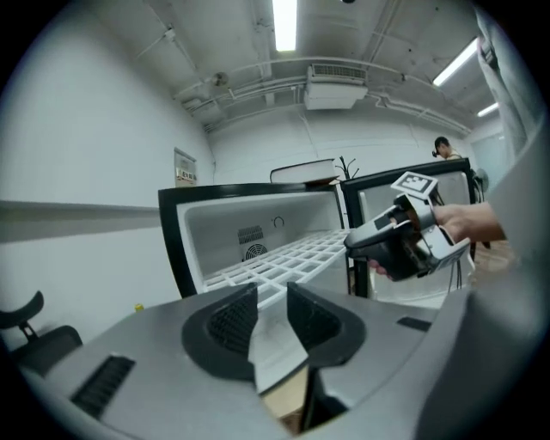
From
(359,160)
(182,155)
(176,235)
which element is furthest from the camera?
(359,160)

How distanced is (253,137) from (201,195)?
234.2cm

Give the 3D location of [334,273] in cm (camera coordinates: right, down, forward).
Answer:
(20.0, 18.1, 38.6)

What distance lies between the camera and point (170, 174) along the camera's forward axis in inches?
44.80

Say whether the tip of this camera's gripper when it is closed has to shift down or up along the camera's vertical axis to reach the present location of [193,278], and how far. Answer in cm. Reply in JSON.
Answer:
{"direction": "down", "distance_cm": 2.3}

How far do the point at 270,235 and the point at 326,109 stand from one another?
270.0 cm

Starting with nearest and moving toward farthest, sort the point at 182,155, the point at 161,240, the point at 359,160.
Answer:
1. the point at 161,240
2. the point at 182,155
3. the point at 359,160

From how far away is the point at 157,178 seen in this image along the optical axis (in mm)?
961

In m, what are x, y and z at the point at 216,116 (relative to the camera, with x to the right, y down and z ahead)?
(-0.989, -1.786, 1.793)

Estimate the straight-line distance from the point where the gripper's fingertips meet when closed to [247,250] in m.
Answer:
0.304

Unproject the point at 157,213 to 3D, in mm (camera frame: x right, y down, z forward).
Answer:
(-1182, -56, 1056)

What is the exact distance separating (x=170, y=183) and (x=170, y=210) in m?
1.432

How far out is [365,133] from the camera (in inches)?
71.89

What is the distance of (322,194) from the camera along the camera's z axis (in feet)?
1.090

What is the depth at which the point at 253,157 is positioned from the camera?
2.040 m

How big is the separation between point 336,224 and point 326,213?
4.5 cm

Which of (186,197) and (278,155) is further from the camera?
(278,155)

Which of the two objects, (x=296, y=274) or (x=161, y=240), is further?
(x=161, y=240)

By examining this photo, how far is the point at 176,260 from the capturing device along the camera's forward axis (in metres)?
0.134

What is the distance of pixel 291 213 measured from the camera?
1.649ft

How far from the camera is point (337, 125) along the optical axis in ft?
6.146

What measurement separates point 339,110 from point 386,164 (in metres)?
1.331

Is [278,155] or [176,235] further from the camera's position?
[278,155]

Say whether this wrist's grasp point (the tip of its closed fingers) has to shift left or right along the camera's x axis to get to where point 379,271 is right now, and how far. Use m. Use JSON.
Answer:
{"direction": "right", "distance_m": 0.161}

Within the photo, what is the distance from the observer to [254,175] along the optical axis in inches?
80.66

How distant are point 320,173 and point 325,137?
2.215 metres

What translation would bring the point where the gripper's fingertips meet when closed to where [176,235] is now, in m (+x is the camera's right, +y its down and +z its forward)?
(-0.129, -0.033, 0.028)
